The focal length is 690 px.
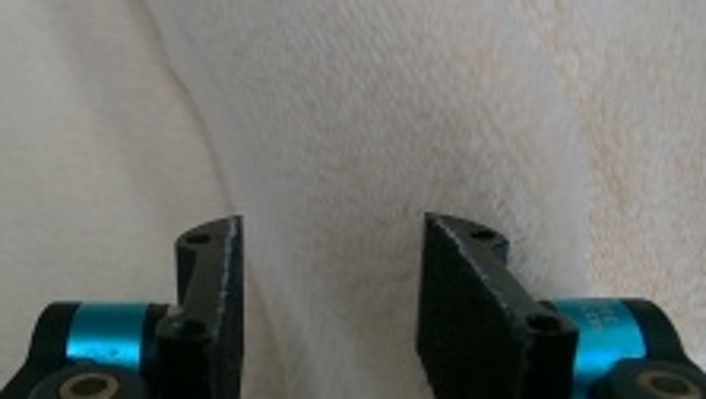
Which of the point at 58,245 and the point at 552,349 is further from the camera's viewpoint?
the point at 58,245

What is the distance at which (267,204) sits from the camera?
14.1 centimetres

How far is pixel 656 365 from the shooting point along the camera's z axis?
0.08 m

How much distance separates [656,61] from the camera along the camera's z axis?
194mm

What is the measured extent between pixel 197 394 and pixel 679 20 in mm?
179

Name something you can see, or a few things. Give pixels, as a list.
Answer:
- towel (353, 74)

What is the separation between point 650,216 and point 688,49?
0.178ft

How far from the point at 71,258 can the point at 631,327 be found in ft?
0.35

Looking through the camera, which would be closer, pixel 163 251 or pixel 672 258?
pixel 163 251

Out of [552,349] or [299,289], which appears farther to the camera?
[299,289]

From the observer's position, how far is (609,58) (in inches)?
7.47

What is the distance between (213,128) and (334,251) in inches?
1.77

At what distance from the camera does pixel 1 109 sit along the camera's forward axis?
15.0cm

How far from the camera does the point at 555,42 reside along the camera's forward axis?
18.6cm

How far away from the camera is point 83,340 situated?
0.08m

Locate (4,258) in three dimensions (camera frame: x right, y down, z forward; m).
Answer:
(-0.073, 0.012, 0.135)

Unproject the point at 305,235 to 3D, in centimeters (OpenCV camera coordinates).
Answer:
(-1.0, 0.7, 13.5)

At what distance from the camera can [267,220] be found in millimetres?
140
